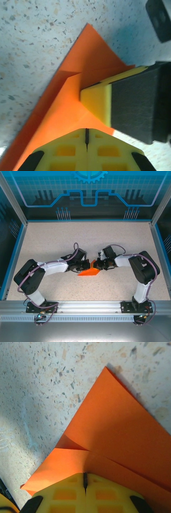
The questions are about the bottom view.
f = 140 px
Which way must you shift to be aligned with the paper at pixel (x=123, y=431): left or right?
Right.
